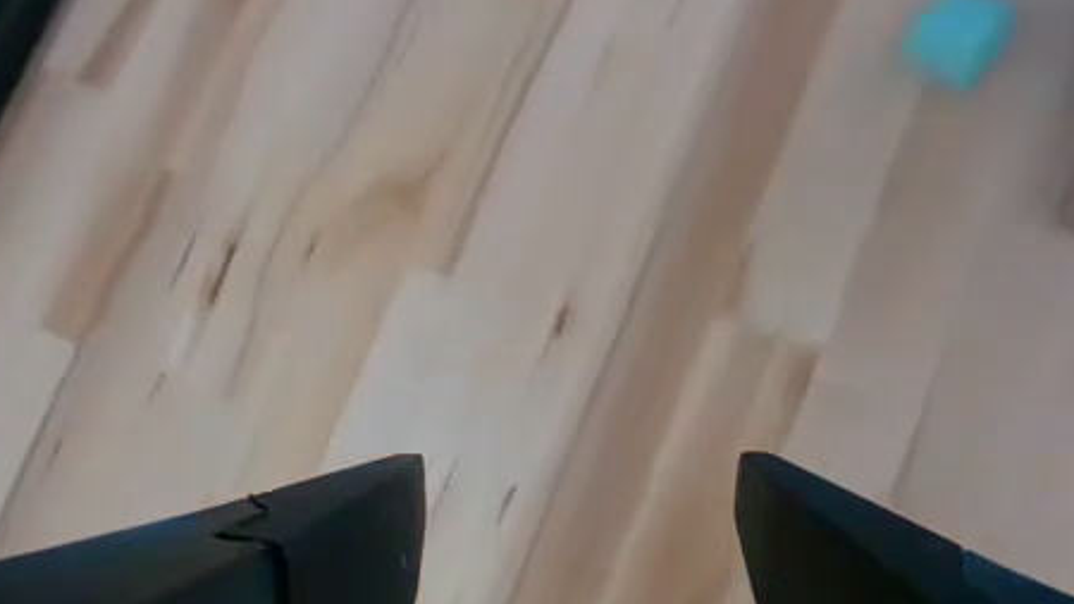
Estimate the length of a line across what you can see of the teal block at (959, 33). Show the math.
Real size ≈ 3.5 cm
Edges: (927, 10), (995, 59)
Size in the image = √((995 − 927)² + (59 − 10)²) = 84 px
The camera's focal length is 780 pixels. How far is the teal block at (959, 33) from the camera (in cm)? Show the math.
Depth = focal length × real size ÷ size in the image = 780 × 3.5 ÷ 84 = 32.5 cm
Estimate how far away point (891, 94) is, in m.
0.326
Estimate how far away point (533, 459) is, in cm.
32.3
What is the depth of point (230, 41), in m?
0.378
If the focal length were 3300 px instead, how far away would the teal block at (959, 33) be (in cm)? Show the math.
Depth = focal length × real size ÷ size in the image = 3300 × 3.5 ÷ 84 = 137.5 cm
